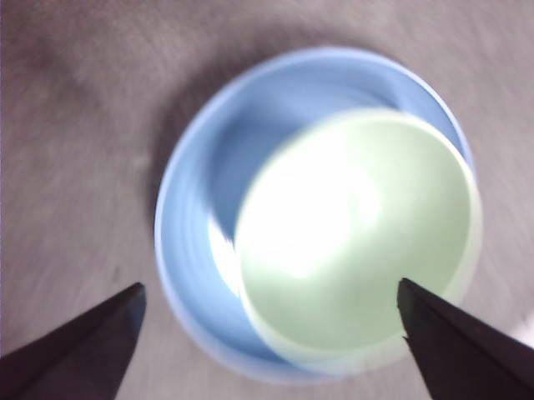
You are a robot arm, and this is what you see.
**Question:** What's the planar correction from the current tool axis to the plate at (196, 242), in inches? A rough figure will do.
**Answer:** 2 inches left / 1 inch down

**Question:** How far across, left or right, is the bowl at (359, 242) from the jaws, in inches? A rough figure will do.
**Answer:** 2 inches right

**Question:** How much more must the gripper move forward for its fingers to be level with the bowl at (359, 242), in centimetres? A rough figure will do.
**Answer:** 12 centimetres

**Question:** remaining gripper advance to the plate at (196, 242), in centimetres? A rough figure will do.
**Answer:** 9 centimetres

